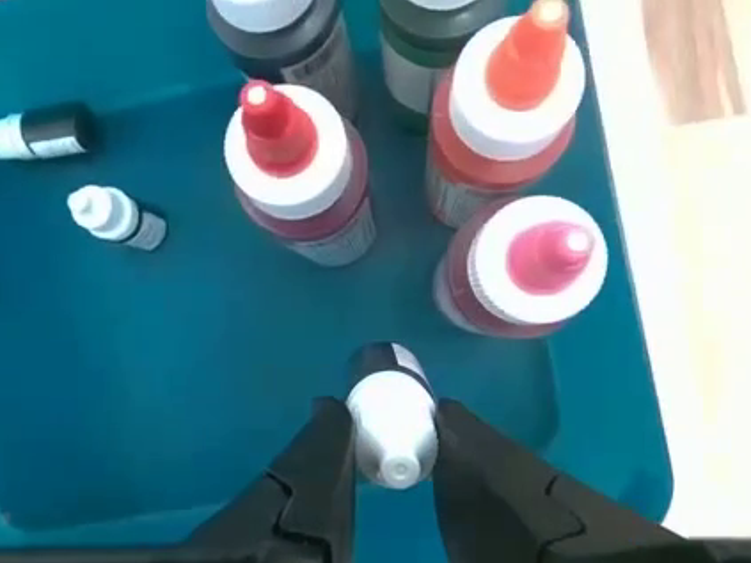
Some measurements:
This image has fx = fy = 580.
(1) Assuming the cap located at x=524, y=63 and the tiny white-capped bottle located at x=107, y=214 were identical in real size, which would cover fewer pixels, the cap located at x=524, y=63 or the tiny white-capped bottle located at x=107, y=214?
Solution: the tiny white-capped bottle
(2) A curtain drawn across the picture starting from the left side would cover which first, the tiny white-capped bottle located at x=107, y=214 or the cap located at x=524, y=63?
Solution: the tiny white-capped bottle
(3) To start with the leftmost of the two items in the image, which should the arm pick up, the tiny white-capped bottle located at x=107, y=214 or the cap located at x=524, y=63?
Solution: the tiny white-capped bottle
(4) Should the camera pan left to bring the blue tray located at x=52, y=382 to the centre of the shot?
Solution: yes
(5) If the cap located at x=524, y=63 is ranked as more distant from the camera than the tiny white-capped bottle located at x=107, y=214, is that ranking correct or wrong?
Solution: wrong
